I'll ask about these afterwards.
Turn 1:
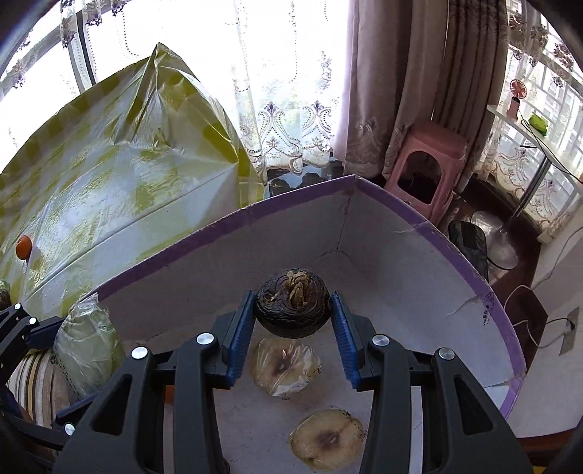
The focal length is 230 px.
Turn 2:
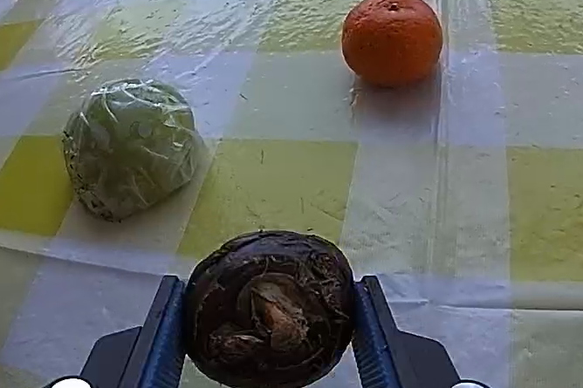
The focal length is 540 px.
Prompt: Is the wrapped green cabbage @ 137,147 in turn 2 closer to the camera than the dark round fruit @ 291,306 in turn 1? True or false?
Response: False

